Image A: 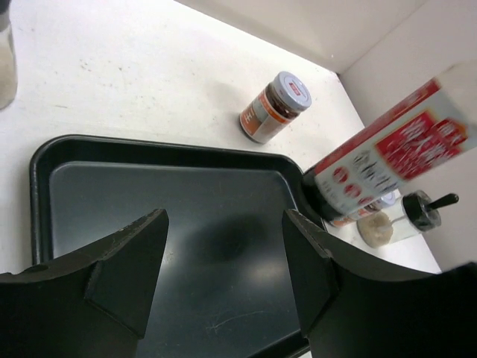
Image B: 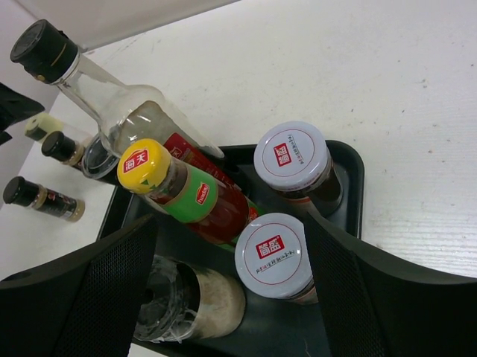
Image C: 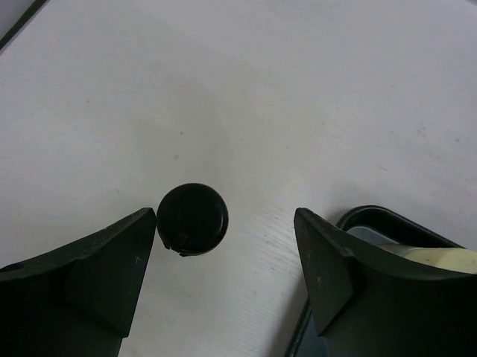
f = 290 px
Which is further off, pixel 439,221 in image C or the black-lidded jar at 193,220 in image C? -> pixel 439,221 in image C
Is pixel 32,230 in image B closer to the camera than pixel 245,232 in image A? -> nope
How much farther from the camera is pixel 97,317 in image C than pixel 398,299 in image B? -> 0.029 metres
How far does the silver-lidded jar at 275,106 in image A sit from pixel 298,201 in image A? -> 0.140 metres
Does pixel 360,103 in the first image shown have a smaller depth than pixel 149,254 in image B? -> nope
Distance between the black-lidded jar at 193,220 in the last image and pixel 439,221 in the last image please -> 0.265 metres
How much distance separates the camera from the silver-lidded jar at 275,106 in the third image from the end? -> 0.393 metres
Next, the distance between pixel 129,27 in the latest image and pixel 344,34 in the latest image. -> 0.245 metres
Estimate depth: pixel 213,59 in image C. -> 0.313 metres
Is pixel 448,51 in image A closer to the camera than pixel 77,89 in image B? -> nope
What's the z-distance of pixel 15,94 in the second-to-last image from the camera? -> 0.383 metres
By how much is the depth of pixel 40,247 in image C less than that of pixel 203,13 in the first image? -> 0.292 metres
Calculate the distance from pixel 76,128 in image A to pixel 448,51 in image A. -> 0.801 metres
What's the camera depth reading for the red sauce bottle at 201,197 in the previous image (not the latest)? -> 0.202 metres
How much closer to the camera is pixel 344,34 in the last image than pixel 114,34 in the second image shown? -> 0.382 metres
